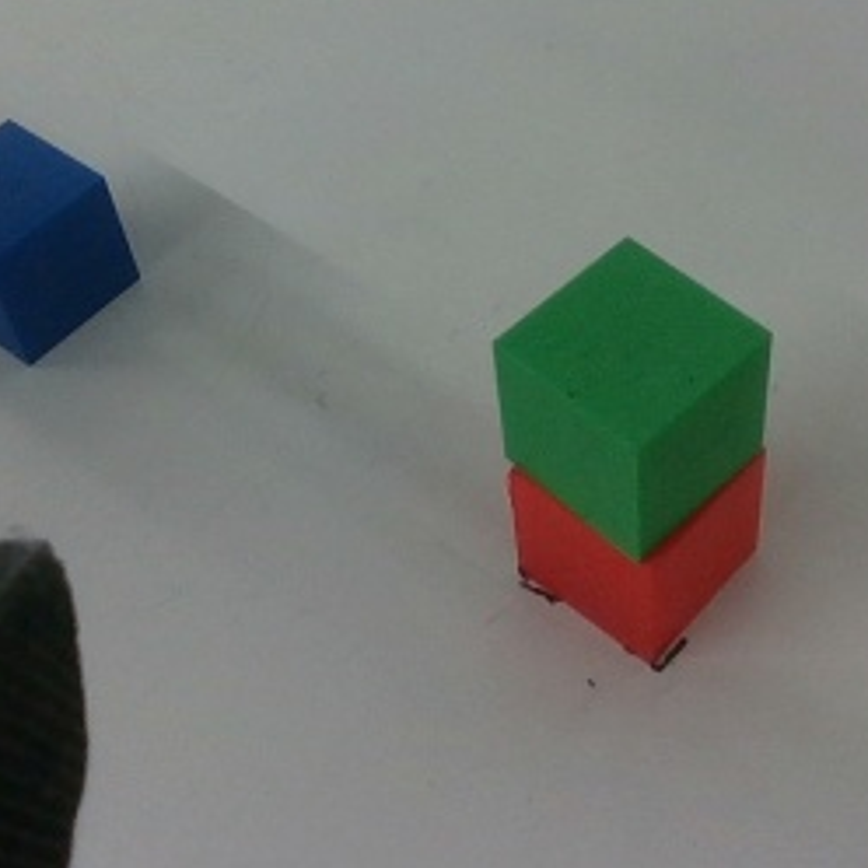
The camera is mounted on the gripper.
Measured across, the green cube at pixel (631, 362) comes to 7 cm.
